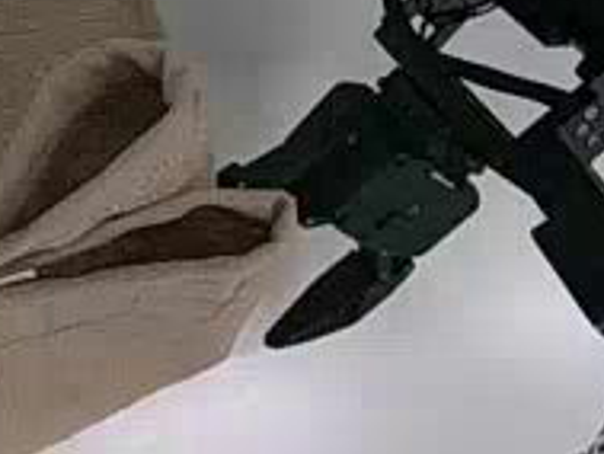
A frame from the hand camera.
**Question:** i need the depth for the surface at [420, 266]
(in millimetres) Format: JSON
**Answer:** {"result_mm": 519}

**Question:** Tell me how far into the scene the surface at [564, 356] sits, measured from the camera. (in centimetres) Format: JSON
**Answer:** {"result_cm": 67.9}

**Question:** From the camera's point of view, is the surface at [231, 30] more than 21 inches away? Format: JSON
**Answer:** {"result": false}

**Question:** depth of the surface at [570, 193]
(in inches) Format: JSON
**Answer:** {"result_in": 11.2}

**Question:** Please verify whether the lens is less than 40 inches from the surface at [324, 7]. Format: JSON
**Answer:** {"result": true}

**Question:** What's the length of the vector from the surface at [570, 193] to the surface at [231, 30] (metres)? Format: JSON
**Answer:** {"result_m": 0.187}

